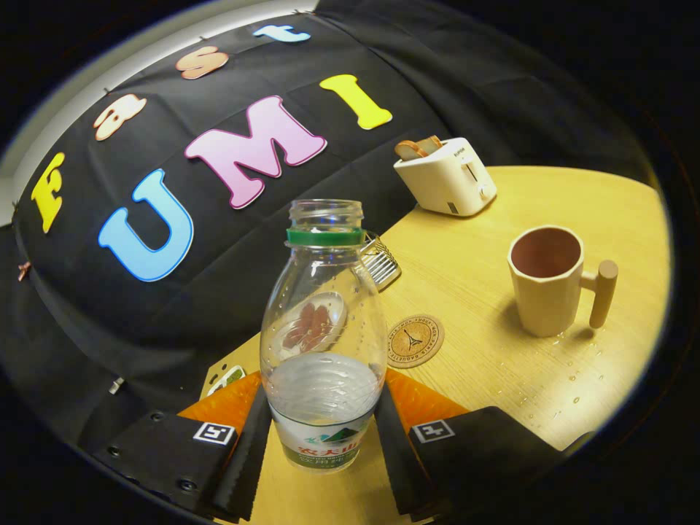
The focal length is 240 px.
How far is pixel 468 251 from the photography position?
1.330ft

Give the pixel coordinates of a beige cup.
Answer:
(550, 281)

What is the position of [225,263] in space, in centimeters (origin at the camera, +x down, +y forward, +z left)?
(0.1, 59.8, 34.2)

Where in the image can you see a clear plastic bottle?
[322, 332]

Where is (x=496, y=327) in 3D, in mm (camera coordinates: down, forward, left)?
(87, 239, -180)

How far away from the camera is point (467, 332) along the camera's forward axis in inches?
10.44

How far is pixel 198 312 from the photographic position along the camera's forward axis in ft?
1.946

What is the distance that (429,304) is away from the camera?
0.353 m

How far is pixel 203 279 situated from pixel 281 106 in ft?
2.140

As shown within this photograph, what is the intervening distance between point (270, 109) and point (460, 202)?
0.623 meters

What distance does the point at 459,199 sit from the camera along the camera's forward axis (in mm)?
433

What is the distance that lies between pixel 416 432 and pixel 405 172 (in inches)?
22.12

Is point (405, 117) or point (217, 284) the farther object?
point (405, 117)

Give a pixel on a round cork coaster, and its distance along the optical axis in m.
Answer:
(414, 340), 0.301 m

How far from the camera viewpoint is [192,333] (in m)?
0.594

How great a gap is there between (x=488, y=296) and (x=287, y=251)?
524mm

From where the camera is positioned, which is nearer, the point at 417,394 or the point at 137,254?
the point at 417,394

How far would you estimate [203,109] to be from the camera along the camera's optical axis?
48.7 centimetres

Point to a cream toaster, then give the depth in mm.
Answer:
[448, 175], 401 mm

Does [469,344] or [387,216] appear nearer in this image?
[469,344]

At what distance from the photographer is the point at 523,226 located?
1.161ft

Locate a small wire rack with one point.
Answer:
[380,261]

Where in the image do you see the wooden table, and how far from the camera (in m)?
(496,350), 0.214 m
